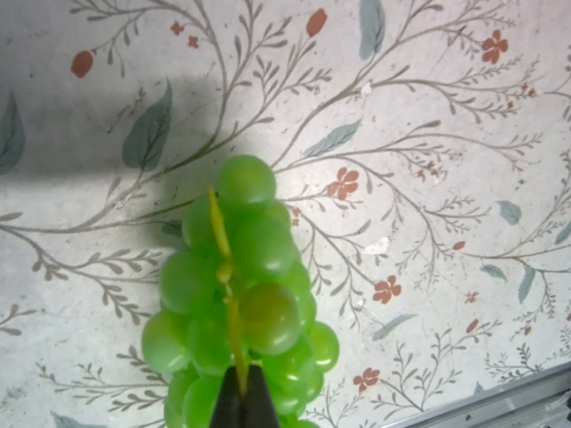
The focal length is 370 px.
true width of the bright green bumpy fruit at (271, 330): 0.016 metres.
